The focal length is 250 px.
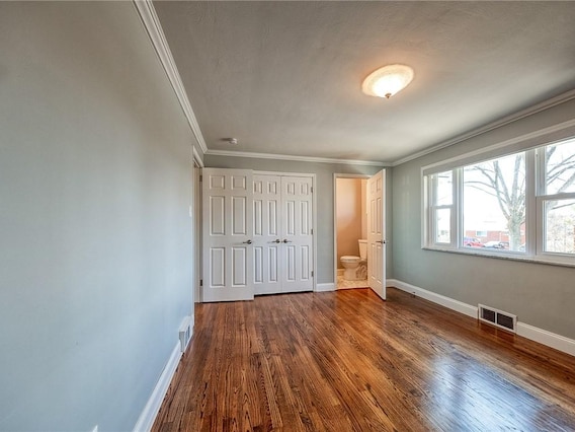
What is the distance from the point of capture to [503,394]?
1.69 m

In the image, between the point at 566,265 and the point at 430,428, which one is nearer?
the point at 430,428

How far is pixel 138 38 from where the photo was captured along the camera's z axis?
132 centimetres

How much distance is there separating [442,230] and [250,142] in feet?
10.2

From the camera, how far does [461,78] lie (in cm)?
196

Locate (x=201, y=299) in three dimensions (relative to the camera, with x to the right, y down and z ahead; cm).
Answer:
(-126, 124, 374)

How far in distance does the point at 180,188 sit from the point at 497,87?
2.89 meters

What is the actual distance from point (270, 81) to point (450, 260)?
326cm

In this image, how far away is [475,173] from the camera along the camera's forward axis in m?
3.19

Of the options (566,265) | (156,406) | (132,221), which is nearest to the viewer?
(132,221)

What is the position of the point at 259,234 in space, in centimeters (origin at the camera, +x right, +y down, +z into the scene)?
(-45, 31, 413)

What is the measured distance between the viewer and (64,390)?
759mm

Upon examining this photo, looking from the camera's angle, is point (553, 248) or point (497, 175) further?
point (497, 175)

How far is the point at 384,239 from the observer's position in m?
3.86

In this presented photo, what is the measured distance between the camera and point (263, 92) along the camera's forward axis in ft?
7.30

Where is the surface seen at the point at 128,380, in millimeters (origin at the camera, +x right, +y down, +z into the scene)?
(-756, 781, 1203)

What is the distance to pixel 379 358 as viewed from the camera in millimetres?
2161

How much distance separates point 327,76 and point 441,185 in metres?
2.75

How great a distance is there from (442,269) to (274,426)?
10.3 ft

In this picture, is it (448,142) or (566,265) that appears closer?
(566,265)

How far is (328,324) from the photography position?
293 cm

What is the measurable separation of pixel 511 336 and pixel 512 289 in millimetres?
473

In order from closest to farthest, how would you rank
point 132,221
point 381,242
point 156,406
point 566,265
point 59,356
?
point 59,356 < point 132,221 < point 156,406 < point 566,265 < point 381,242
